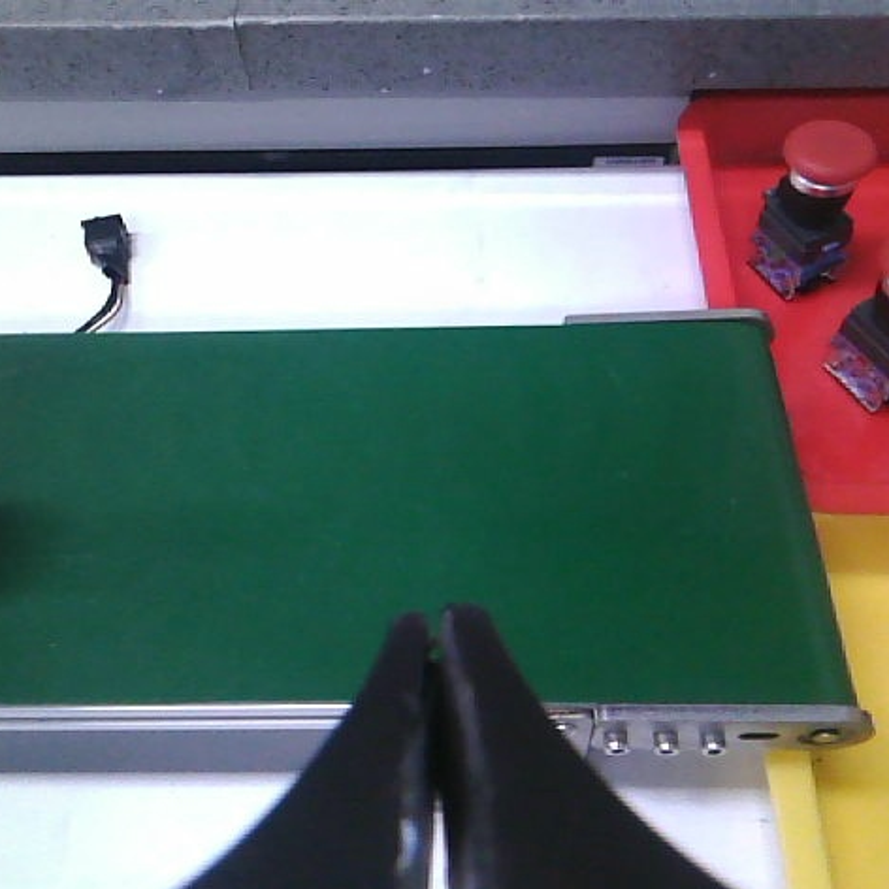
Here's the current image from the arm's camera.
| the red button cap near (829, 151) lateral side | Right |
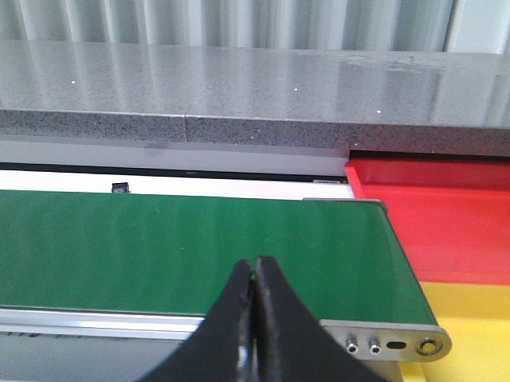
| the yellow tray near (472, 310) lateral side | Right |
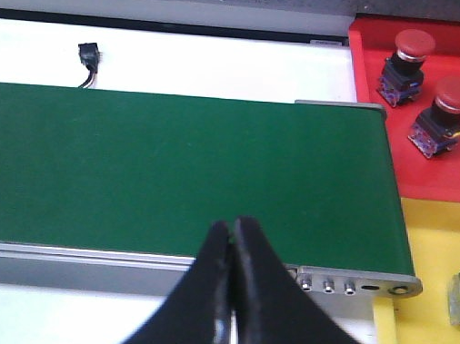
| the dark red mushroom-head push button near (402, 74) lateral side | Right |
